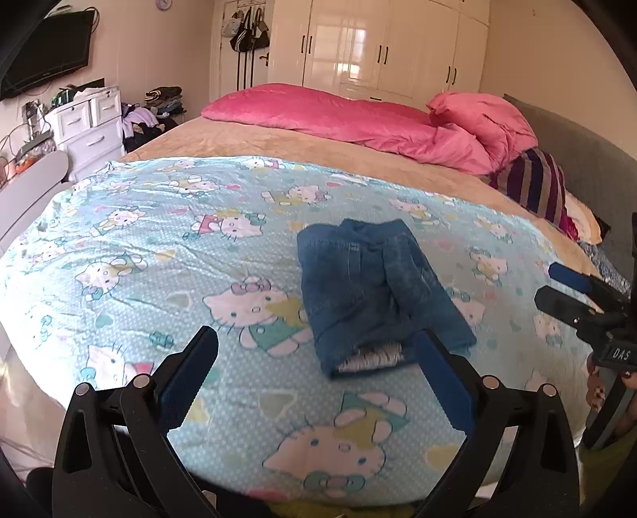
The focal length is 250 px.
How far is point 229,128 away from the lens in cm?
91.3

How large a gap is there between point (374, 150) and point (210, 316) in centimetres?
82.5

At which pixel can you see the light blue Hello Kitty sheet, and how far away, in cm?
[167,246], 32.0 cm

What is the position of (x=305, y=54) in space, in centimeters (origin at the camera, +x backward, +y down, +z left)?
(-186.7, -217.2, 11.0)

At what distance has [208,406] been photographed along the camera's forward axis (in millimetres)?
174

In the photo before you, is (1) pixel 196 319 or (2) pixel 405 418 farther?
(1) pixel 196 319

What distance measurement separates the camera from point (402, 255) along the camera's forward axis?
26.9 centimetres

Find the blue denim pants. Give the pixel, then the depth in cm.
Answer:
[370,287], 24.9 cm

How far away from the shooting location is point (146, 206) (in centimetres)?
39.2

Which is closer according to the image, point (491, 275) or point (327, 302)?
point (327, 302)

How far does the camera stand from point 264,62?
228.8 cm

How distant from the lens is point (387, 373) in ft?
0.712

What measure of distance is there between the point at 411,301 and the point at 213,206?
0.362 metres

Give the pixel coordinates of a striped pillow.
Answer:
(538, 187)

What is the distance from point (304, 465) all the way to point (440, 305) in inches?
9.07

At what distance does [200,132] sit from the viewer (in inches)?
33.12

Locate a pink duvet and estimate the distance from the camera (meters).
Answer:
[358, 119], 0.840 meters

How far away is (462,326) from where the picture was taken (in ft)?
0.797

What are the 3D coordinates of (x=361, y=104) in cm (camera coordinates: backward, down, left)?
(-109.1, -84.2, -24.0)

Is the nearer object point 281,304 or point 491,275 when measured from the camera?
point 281,304

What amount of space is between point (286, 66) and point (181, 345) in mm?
2807
